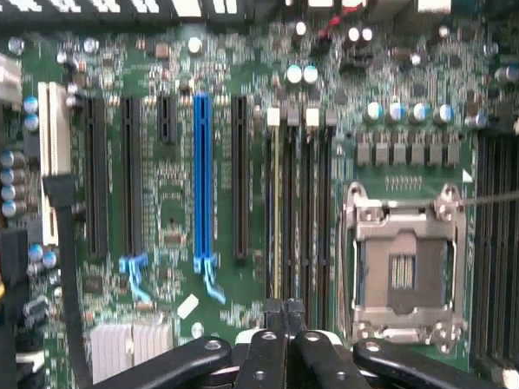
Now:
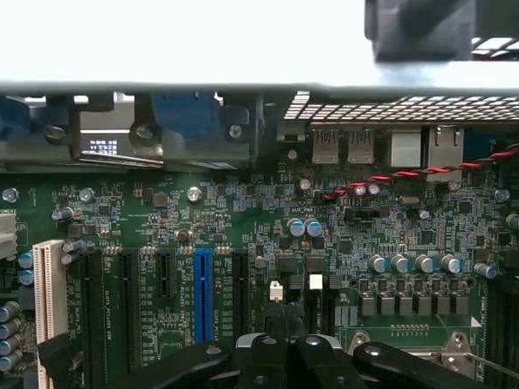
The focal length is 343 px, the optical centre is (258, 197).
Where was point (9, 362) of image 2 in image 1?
[14, 208]
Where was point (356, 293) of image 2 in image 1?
[351, 146]
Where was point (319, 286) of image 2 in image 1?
[316, 123]
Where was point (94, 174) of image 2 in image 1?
[97, 23]
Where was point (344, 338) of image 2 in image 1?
[339, 192]
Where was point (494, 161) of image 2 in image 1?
[483, 17]
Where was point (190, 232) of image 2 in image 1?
[191, 82]
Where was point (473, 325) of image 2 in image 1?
[464, 179]
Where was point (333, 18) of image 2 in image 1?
out of view
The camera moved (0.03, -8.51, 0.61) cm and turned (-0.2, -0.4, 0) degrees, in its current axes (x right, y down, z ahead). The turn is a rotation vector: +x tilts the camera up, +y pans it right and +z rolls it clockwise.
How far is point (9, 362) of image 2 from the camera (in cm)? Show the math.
Same point in image 1: (14, 208)
Lens distortion: small
Corrected for the turn = (14, 208) rotated by (0.2, 0.4, 0) degrees = (18, 207)
Shift in y = 207 - 362 = -155 px
Pixels from centre = 207 - 197 = 10 px
Depth = (focal length · move down - pixels from centre · move ahead) / shift = (343 · (-8.51) - 10 · 0.61) / (-155) = (-2918.93 - 6.1) / (-155) = -2925.03 / (-155) = 18.9 cm
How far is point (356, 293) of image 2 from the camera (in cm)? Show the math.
Same point in image 1: (351, 146)
Lens distortion: small
Corrected for the turn = (351, 146) rotated by (0.2, 0.4, 0) degrees = (354, 145)
Shift in y = 145 - 293 = -148 px
Pixels from centre = 145 - 197 = -52 px
Depth = (focal length · move down - pixels from centre · move ahead) / shift = (343 · (-8.51) - (-52) · 0.61) / (-148) = (-2918.93 - (-31.72)) / (-148) = -2887.21 / (-148) = 19.5 cm
